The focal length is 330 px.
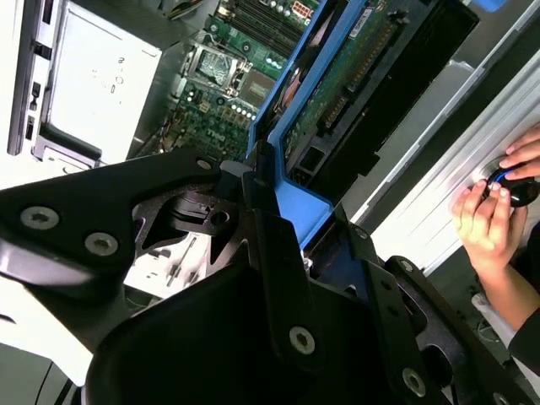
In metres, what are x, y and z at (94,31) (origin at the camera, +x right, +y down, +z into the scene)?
(-0.142, -0.138, 0.270)

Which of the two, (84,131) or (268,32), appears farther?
(268,32)

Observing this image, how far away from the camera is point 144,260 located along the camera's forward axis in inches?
23.55

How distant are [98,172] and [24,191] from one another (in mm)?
18

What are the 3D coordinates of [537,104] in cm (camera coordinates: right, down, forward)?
(36.3, -13.1, 44.6)

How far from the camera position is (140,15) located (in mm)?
329

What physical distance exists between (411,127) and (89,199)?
0.34 meters

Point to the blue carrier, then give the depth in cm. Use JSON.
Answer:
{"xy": [296, 202], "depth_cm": 13.2}

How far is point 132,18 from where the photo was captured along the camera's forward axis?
306 millimetres

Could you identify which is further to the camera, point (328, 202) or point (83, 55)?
point (83, 55)

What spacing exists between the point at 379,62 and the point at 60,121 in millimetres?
308

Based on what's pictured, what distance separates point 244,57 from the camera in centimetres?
40.5

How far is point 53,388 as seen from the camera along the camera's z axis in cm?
108.7

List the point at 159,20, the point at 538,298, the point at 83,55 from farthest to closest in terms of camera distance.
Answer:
the point at 538,298 > the point at 159,20 > the point at 83,55

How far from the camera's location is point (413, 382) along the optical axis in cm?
7.1

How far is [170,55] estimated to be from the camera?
31.4cm

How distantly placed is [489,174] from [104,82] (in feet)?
1.71

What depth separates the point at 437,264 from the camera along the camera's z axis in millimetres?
596
